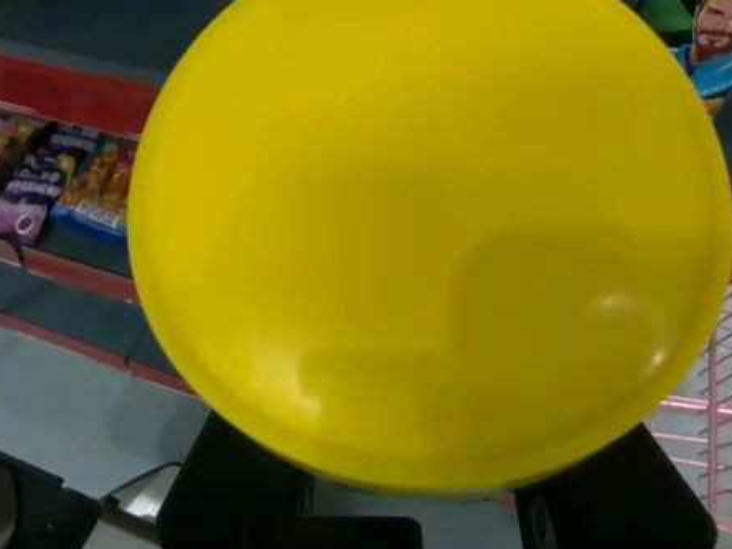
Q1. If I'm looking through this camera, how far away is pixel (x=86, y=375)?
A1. 1.24 m.

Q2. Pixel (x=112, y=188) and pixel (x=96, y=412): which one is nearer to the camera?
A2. Pixel (x=112, y=188).

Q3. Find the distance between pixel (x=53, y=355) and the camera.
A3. 1.27 m.

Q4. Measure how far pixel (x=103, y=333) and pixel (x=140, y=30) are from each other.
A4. 0.98 m.

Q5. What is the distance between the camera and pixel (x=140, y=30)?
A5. 0.39 m.

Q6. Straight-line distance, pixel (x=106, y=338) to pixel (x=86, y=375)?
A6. 0.12 m.

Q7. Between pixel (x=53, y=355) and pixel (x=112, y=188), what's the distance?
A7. 0.66 m.

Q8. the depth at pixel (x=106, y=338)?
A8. 1.20 m.

